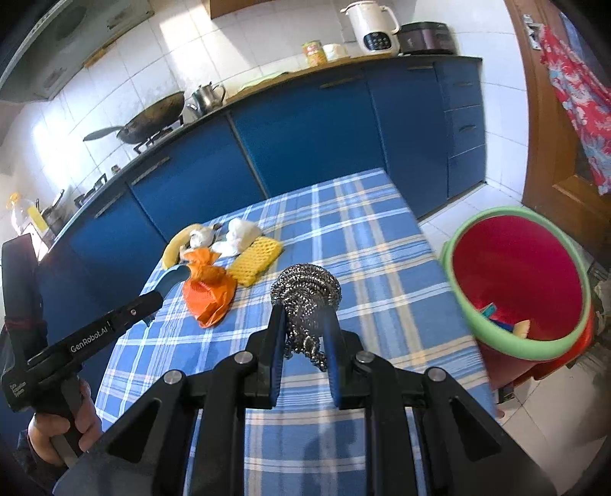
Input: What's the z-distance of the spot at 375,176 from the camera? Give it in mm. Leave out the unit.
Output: 436
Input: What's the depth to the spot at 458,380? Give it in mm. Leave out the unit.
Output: 143
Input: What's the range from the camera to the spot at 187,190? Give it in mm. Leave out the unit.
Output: 649
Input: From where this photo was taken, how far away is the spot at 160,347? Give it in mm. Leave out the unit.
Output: 288
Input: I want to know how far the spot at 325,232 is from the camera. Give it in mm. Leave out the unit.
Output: 353
